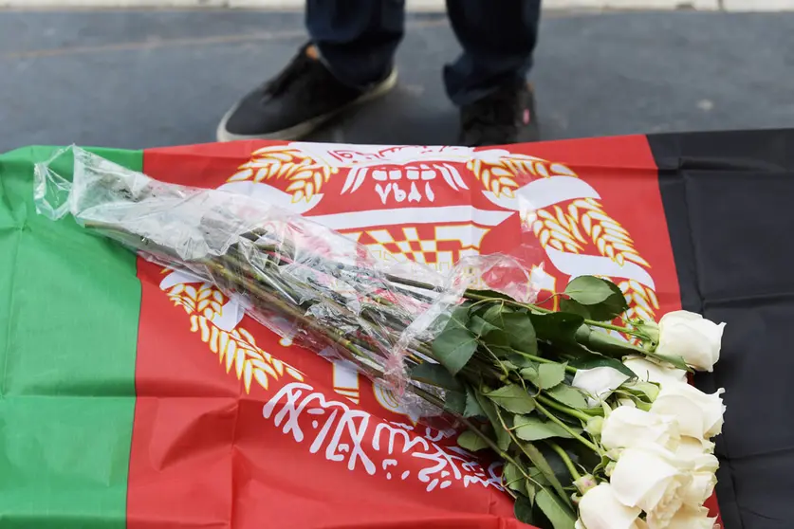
Q1. Please estimate the real-world length of the cellophane wrap @ x=281, y=264, taking its longest visible dimension. Measure in inches.
A1. Somewhere around 17.3 inches.

Q2. Guess how far the white rose @ x=692, y=410 is from the lens. Measure in inches.
A2. Looks like 33.0 inches.

Q3. Which is closer: the cellophane wrap @ x=281, y=264, the black sneaker @ x=295, y=101?
A3. The cellophane wrap is the nearer one.

